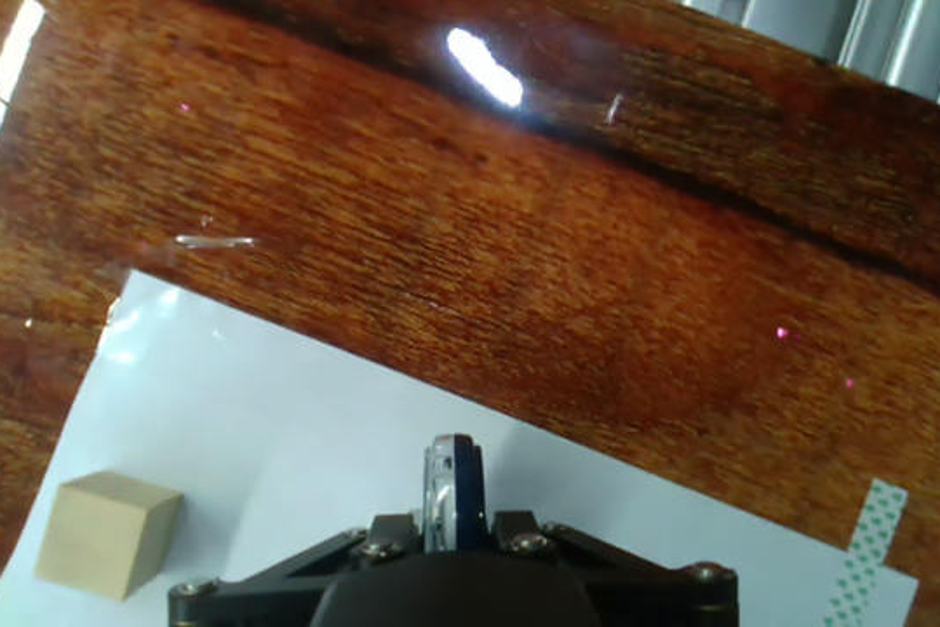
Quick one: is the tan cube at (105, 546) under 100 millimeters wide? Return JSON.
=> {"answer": true}
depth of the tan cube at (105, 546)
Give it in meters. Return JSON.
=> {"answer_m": 0.247}
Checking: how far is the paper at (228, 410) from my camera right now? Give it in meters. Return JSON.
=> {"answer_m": 0.279}
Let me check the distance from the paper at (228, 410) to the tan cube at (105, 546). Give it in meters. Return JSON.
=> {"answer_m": 0.057}
